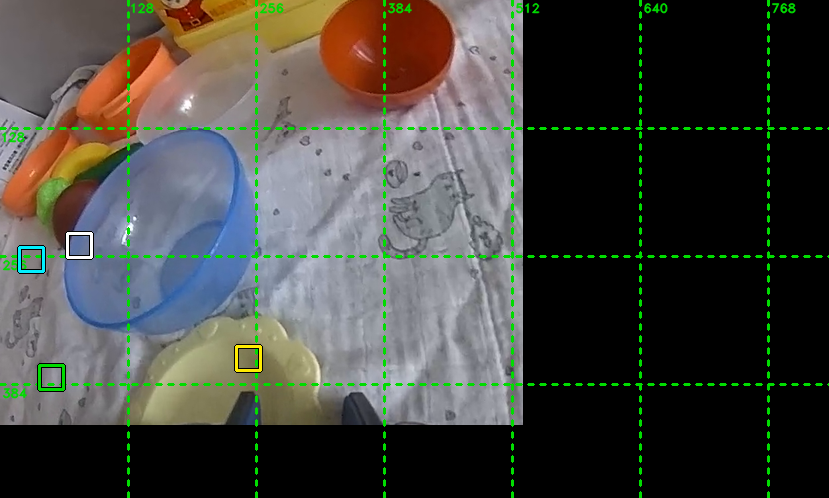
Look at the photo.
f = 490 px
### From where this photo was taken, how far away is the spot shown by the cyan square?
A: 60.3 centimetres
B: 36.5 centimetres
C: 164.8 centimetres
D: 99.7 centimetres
B

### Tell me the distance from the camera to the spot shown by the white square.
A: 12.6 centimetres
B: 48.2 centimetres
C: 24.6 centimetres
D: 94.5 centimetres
C

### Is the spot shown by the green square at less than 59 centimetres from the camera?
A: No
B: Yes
B

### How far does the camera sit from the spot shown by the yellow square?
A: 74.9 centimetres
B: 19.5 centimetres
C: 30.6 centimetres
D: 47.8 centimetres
B

